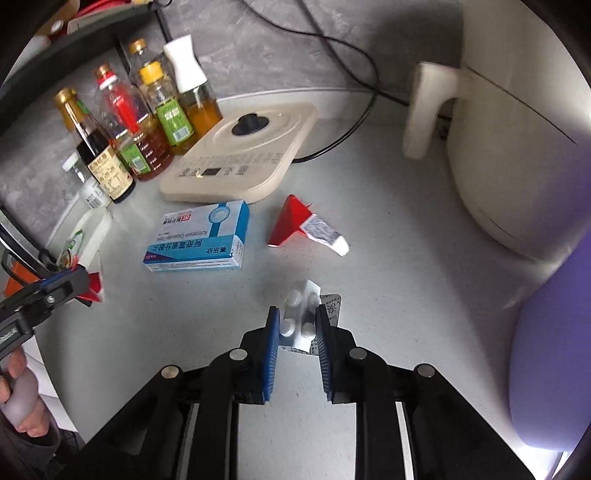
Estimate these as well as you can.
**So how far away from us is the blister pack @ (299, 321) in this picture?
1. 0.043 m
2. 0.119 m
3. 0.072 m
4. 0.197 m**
2

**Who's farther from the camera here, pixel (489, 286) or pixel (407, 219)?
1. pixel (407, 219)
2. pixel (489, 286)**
1

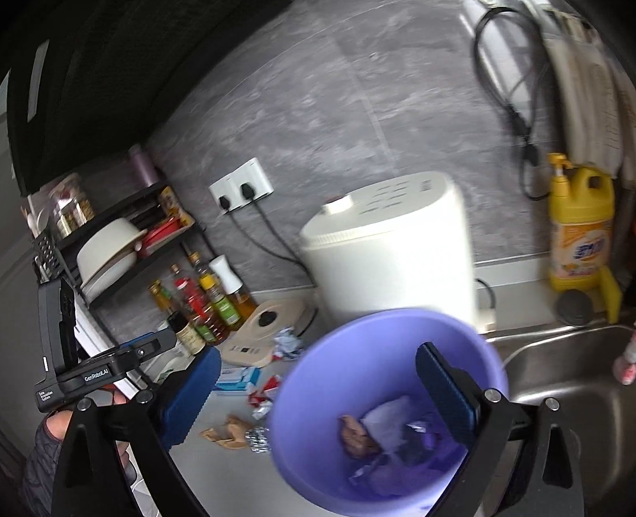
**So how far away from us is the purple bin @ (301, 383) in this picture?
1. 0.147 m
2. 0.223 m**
2

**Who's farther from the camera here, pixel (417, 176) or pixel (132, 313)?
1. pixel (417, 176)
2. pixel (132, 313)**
2

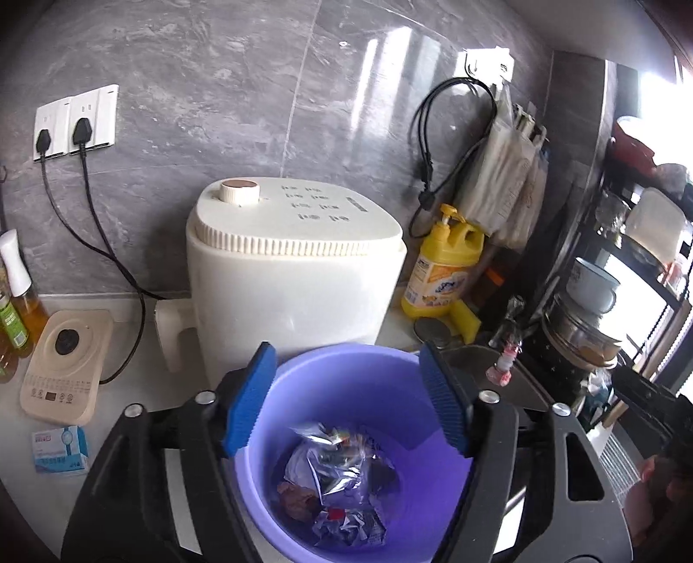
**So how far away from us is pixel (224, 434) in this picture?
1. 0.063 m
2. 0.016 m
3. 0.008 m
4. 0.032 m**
1

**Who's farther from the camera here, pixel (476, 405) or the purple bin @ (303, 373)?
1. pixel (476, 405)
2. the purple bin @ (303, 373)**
2

